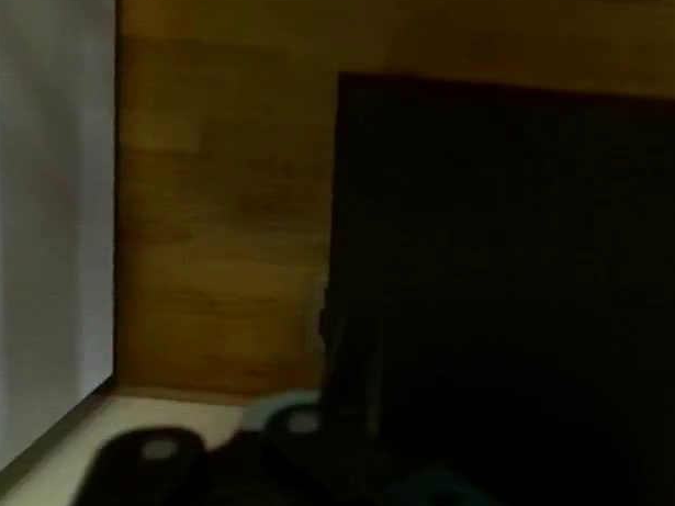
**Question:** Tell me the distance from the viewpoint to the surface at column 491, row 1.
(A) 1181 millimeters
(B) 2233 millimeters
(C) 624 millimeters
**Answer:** (A)

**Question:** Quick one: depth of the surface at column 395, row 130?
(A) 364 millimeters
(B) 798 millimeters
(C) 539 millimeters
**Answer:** (B)

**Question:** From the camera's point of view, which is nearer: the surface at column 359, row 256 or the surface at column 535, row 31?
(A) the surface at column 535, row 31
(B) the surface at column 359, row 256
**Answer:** (B)

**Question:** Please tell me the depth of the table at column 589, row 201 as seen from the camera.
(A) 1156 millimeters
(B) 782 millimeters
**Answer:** (B)

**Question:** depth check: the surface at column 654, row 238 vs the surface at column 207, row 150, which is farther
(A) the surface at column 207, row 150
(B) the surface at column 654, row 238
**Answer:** (A)

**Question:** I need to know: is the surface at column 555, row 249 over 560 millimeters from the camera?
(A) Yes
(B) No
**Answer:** (A)

